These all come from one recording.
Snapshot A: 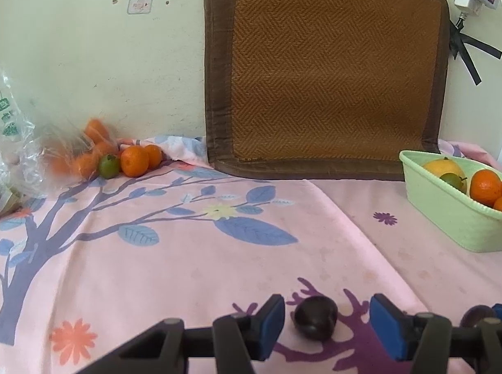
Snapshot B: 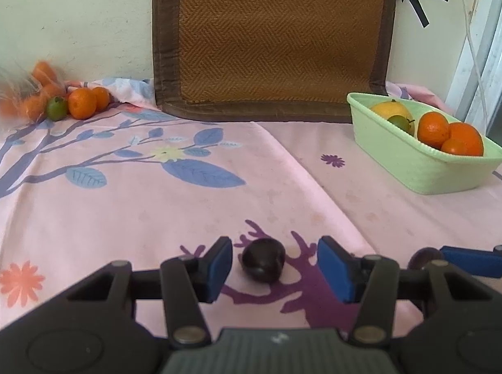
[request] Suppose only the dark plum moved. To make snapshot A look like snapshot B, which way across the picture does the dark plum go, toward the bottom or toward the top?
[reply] toward the top
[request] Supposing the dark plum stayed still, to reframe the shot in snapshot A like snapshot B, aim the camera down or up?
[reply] down
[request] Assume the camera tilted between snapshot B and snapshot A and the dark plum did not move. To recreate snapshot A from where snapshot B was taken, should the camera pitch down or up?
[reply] up
